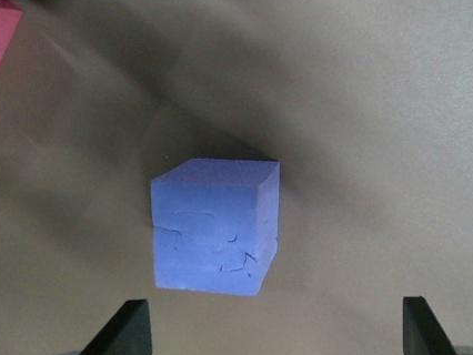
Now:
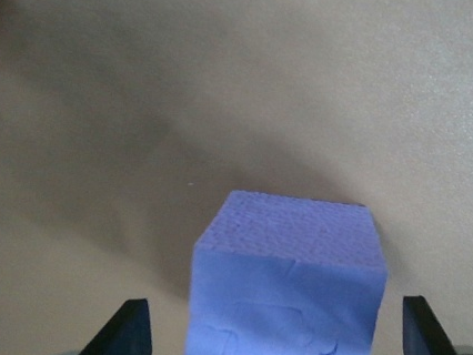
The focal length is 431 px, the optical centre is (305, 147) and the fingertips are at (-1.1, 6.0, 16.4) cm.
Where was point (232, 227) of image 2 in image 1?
[179, 173]
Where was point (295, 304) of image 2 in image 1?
[210, 211]
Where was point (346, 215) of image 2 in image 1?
[259, 165]
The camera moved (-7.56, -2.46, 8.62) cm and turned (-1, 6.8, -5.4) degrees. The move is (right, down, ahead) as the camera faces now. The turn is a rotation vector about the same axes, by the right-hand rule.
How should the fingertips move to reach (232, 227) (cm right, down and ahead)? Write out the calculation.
Match in image 1: (179, 173)
Lens distortion: small
Corrected for the turn = (179, 173) rotated by (1, -6.8, 5.4) degrees = (120, 151)
Parallax in x = 120 - 232 = -112 px
Pixels from centre = 120 - 305 = -185 px
Depth = (focal length * move right - pixels from centre * move ahead) / parallax = (431 * (-7.56) - (-185) * 8.62) / (-112) = (-3258.36 - (-1594.7)) / (-112) = -1663.66 / (-112) = 14.9 cm
Right of the camera = (x - centre x) * depth / focal length = (232 - 305) * 14.9 / 431 = -2.5 cm
Down from the camera = (y - centre y) * depth / focal length = (227 - 147) * 14.9 / 431 = 2.8 cm
Offset = (right, down, depth) - fingertips = (-2.5, 2.8, 14.9) - (-1.1, 6.0, 16.4) = (-1.4, -3.2, -1.5) cm
If I closed now, would that point be between the fingertips? no
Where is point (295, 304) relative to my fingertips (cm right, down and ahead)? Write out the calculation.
Match in image 1: (210, 211)
Lens distortion: small
Corrected for the turn = (210, 211) rotated by (1, -6.8, 5.4) degrees = (149, 193)
Parallax in x = 149 - 295 = -146 px
Pixels from centre = 149 - 305 = -156 px
Depth = (focal length * move right - pixels from centre * move ahead) / parallax = (431 * (-7.56) - (-156) * 8.62) / (-146) = (-3258.36 - (-1344.72)) / (-146) = -1913.64 / (-146) = 13.1 cm
Right of the camera = (x - centre x) * depth / focal length = (295 - 305) * 13.1 / 431 = -0.3 cm
Down from the camera = (y - centre y) * depth / focal length = (304 - 147) * 13.1 / 431 = 4.8 cm
Offset = (right, down, depth) - fingertips = (-0.3, 4.8, 13.1) - (-1.1, 6.0, 16.4) = (0.8, -1.2, -3.3) cm
If I closed now, would that point be between the fingertips? maybe
